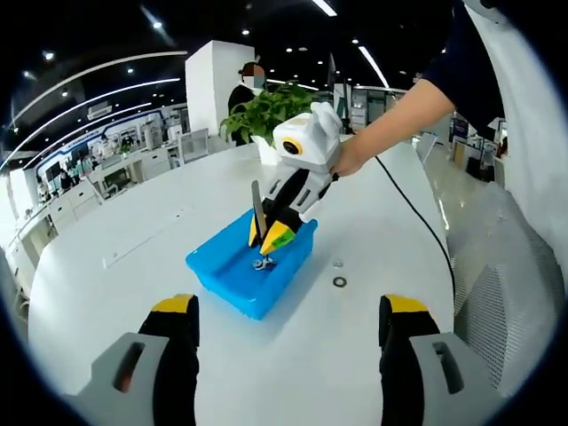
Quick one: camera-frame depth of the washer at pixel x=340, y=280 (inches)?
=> 9.6
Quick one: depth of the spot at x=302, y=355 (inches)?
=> 6.1
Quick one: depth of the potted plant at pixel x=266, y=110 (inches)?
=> 23.4
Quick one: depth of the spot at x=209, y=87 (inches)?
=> 96.5
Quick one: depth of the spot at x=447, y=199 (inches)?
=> 80.0
